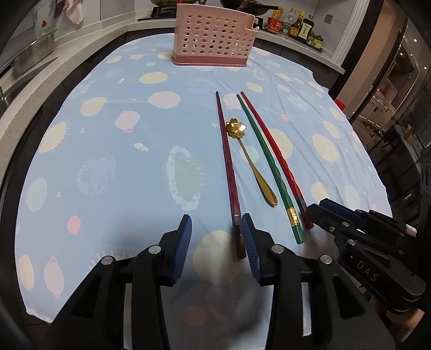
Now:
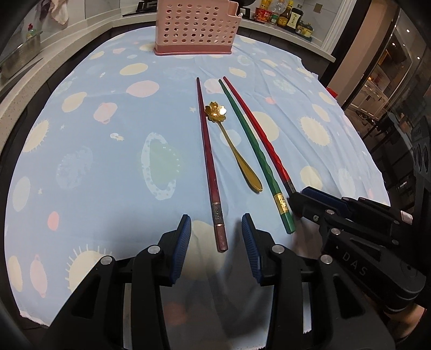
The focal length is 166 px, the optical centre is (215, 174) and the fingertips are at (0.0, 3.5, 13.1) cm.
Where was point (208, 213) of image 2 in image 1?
[229, 224]
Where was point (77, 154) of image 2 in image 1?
[99, 160]
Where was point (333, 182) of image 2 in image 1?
[339, 198]
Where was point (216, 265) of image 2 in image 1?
[235, 271]
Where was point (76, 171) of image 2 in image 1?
[98, 177]
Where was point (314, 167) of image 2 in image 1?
[323, 183]
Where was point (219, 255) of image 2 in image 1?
[238, 262]
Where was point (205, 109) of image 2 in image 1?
[225, 125]
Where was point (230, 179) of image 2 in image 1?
[249, 193]
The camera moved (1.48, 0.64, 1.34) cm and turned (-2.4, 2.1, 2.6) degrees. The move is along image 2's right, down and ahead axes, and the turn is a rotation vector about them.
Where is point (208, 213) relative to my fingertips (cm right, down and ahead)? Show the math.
Same point in image 1: (229, 224)
Lens distortion: small
Corrected for the turn = (229, 224) rotated by (2.4, -2.1, -2.6) degrees = (225, 216)
Shift in x = 225 − 208 = 17 px
Pixels from centre = 225 − 215 = 10 px
Depth = (focal length × move right − pixels from centre × move ahead) / shift = (166 × 1.48 − 10 × 1.34) / 17 = (245.68 − 13.4) / 17 = 232.28 / 17 = 13.7 cm
Right of the camera = (x − centre x) × depth / focal length = (208 − 215) × 13.7 / 166 = -0.6 cm
Down from the camera = (y − centre y) × depth / focal length = (213 − 174) × 13.7 / 166 = 3.2 cm
Offset = (right, down, depth) − fingertips = (-0.6, 3.2, 13.7) − (0.0, 3.5, 13.1) = (-0.6, -0.3, 0.6) cm
Would the fingertips close on that exact spot? maybe
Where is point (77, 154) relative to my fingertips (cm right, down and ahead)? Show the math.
Same point in image 1: (99, 160)
Lens distortion: too large to triangulate
Depth ≈ 13.3 cm
Right of the camera ≈ -15.0 cm
Down from the camera ≈ -2.2 cm
Offset = (right, down, depth) − fingertips = (-15.0, -2.2, 13.3) − (0.0, 3.5, 13.1) = (-15.0, -5.7, 0.2) cm
Would the fingertips close on that exact spot? no
